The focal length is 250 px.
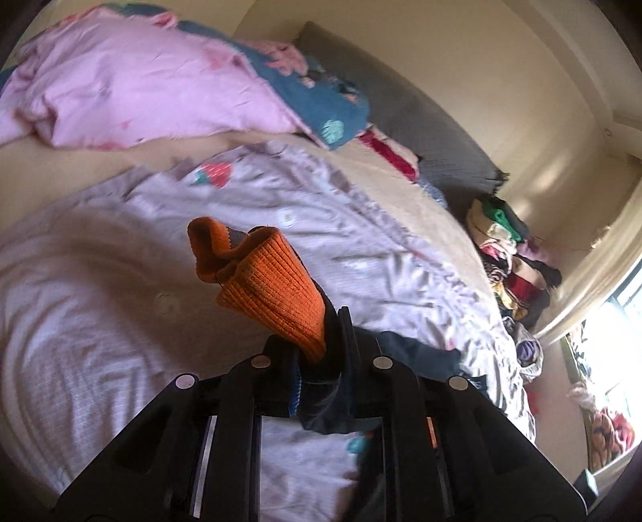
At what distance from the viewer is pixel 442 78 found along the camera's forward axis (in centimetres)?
150.3

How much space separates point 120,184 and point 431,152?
1974 millimetres

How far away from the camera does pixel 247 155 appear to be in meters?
0.459

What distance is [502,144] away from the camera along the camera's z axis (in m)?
1.625

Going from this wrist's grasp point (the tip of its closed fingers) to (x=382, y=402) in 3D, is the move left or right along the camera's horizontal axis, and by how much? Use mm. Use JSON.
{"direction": "right", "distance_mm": 18}

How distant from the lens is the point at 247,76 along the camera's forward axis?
1.577 ft

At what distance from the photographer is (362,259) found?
0.445 meters

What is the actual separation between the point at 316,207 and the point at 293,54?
0.995 m

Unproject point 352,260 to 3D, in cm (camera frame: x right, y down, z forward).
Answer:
(5.6, 0.8, 42.2)

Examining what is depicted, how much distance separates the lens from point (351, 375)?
71mm

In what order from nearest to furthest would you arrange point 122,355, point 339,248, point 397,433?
point 397,433, point 122,355, point 339,248

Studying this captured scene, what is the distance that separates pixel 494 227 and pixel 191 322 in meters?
1.827

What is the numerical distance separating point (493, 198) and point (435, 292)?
1608 mm

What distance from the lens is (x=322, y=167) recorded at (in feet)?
1.927

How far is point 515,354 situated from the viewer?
0.684m

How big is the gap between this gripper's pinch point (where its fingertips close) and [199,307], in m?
0.151

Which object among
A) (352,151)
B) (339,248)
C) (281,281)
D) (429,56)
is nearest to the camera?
(281,281)

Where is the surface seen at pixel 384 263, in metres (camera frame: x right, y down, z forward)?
(0.128, 0.014, 0.481)

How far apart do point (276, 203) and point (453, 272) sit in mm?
566

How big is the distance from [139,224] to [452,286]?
0.750m

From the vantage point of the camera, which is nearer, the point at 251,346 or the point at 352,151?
the point at 251,346

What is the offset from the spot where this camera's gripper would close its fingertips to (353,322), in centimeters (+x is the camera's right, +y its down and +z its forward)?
(4.5, 5.6, 19.8)

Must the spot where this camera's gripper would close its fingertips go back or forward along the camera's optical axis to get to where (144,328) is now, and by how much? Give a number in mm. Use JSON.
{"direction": "forward", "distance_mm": 42}

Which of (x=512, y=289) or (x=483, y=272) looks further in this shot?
(x=512, y=289)

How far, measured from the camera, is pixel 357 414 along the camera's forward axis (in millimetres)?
62

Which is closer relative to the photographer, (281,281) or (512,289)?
(281,281)

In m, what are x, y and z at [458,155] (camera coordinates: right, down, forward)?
(1.115, -0.811, 1.649)
